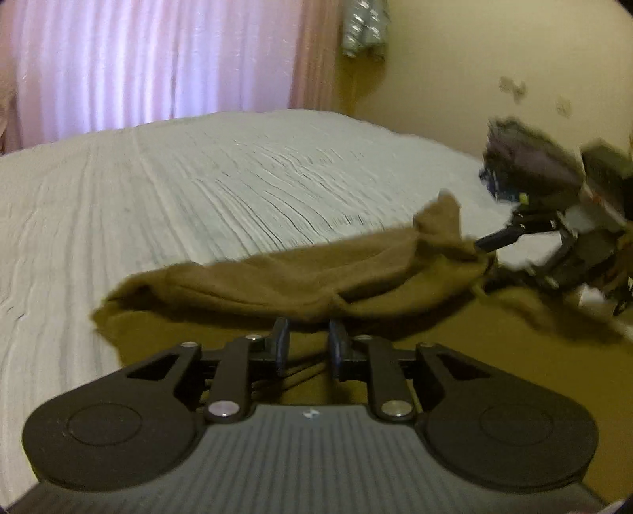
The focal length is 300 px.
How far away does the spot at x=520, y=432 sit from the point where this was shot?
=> 4.4 cm.
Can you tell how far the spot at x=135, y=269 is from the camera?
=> 24.0 cm.
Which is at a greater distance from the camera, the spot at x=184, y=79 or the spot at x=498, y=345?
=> The spot at x=184, y=79.
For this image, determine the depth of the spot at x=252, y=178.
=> 46.8 cm.
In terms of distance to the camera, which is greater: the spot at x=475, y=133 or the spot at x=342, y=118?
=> The spot at x=475, y=133.
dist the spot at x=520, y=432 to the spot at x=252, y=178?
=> 47.7 cm.
